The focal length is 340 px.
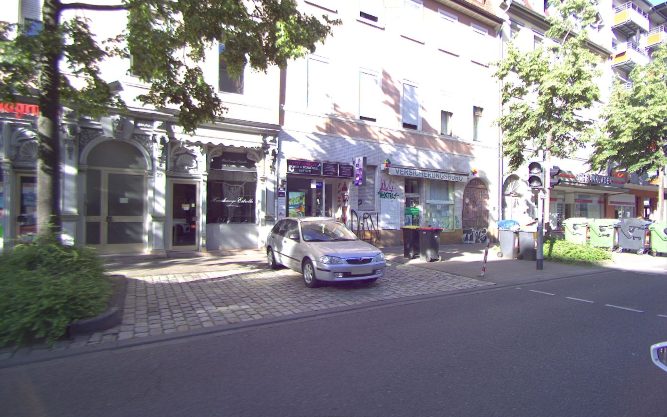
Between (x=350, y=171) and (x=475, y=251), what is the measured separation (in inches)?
229

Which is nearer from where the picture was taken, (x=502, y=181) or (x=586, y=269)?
(x=586, y=269)

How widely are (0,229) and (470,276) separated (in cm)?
1262

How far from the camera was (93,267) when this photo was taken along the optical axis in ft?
18.5

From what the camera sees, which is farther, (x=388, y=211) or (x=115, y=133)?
(x=388, y=211)

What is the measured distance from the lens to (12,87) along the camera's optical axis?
193 inches

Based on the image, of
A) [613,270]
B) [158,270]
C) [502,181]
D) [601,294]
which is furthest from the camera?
[502,181]

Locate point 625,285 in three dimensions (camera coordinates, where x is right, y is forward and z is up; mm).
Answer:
(6452, 7629, -1598)

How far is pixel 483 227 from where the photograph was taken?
753 inches

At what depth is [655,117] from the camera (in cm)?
1685

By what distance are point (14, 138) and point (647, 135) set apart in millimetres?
28472

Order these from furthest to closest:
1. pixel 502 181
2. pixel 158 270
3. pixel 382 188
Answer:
1. pixel 502 181
2. pixel 382 188
3. pixel 158 270

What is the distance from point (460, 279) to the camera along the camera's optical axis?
7901 millimetres

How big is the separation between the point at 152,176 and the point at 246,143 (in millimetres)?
3133

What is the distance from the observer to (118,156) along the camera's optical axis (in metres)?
10.5

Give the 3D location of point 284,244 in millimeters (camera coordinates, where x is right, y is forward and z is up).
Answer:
(-1237, 8226, -780)

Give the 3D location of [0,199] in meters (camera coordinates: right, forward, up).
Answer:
(-8.94, 9.11, 0.29)

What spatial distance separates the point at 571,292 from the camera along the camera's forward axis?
6860 mm

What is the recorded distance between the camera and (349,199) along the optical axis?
563 inches

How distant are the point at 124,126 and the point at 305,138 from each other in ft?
19.5

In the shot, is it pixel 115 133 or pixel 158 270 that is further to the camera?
pixel 115 133

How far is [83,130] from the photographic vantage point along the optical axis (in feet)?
32.2

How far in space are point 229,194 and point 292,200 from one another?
2.33 meters
